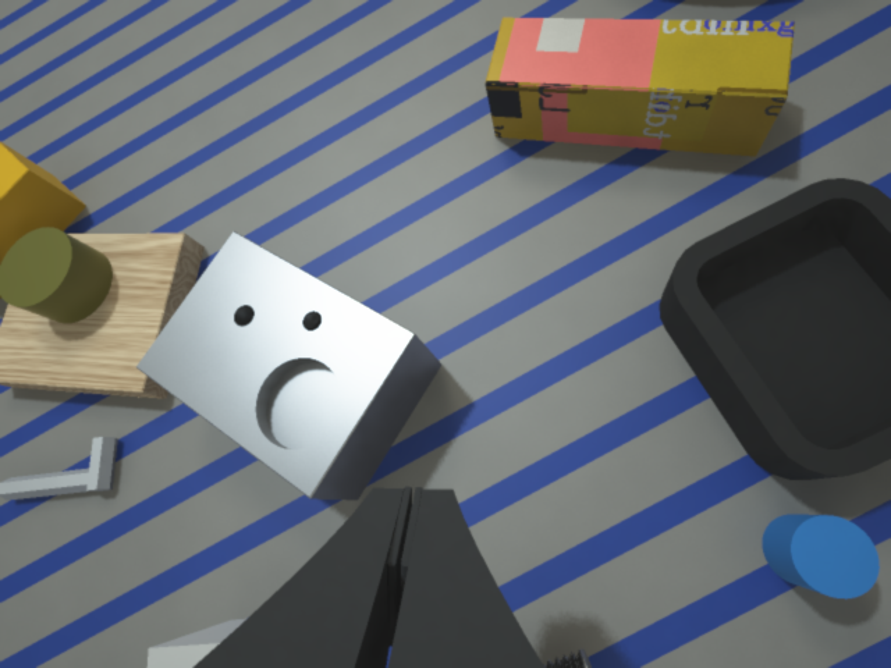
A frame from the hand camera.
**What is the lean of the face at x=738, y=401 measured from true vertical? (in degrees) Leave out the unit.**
1

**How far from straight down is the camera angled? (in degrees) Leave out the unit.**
21

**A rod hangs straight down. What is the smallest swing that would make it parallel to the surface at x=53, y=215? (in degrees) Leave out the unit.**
0

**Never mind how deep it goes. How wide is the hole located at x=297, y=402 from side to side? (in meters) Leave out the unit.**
0.03

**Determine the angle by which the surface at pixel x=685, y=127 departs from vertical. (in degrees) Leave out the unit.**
0

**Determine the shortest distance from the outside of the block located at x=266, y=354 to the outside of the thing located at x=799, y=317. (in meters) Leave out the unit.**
0.09

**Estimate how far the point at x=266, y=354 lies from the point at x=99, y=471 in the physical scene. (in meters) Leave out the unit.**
0.11

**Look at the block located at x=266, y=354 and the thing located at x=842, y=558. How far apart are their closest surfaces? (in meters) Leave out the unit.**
0.13

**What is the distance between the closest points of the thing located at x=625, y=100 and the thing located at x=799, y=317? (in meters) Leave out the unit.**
0.03

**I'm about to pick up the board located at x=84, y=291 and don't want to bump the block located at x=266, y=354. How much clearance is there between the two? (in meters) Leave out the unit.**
0.02

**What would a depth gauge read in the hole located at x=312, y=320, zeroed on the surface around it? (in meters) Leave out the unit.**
0.01

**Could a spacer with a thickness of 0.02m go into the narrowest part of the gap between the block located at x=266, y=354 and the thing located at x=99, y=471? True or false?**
True

